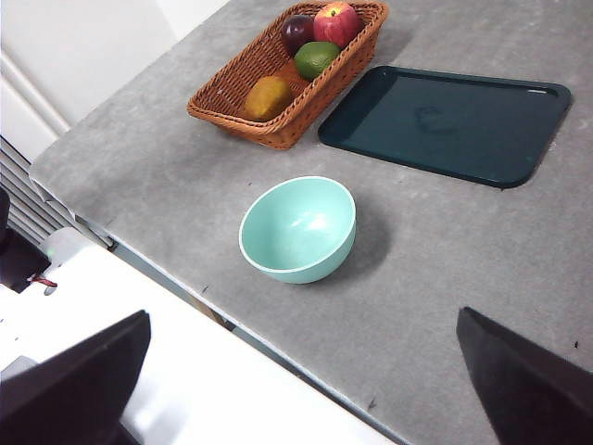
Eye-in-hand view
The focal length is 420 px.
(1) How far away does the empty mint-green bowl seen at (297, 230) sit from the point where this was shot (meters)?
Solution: 0.464 meters or so.
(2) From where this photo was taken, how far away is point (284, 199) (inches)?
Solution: That's 18.2 inches.
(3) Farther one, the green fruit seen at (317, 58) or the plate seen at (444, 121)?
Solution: The green fruit is deeper.
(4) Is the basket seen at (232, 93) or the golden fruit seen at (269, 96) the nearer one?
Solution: The golden fruit, I think.
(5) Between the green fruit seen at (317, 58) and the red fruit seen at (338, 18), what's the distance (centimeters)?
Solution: I'd say 6.9 centimeters.
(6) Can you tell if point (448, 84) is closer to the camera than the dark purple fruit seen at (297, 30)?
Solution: Yes
